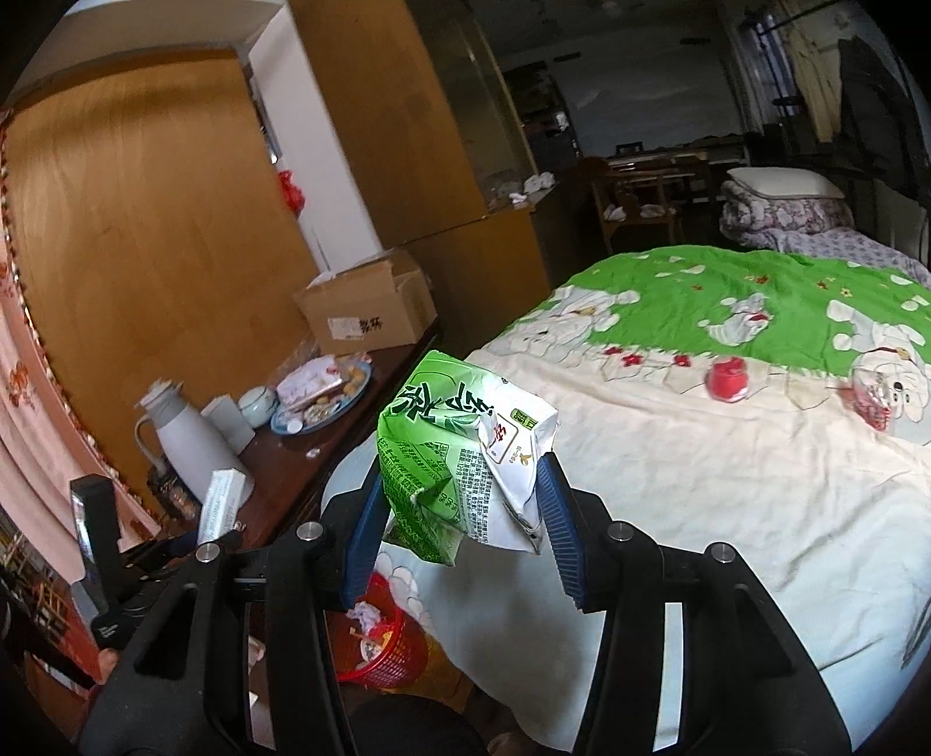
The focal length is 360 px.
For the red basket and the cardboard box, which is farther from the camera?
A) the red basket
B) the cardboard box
B) the cardboard box
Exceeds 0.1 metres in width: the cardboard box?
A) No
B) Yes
B) Yes
